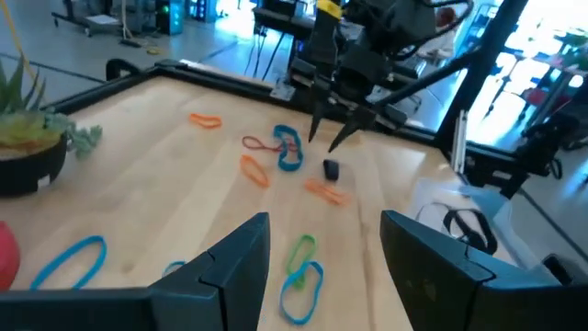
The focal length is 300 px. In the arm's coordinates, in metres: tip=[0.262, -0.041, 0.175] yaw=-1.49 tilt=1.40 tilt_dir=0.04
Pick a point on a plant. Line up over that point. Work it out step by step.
Plant: pixel (33, 127)
Spot straight below the gripper: below the image
Gap right in the image ~ -0.260 m
Gap up in the image ~ 0.195 m
Image right, in the arm's axes = (cos(yaw), sin(yaw)) = (cos(-1.49), sin(-1.49)) = (0.081, -0.997)
Image up, in the arm's axes = (-sin(yaw), cos(yaw)) = (0.997, 0.081)
Move = gap right * image right + gap up * image up = -0.260 * (0.081, -0.997) + 0.195 * (0.997, 0.081) = (0.173, 0.275) m
Target = tip + move = (0.262, -0.041) + (0.173, 0.275) = (0.435, 0.234) m
Distance to move = sqrt(0.173**2 + 0.275**2) = 0.325 m
Already lined up (within 0.02 m)? 0.325 >= 0.02, so no
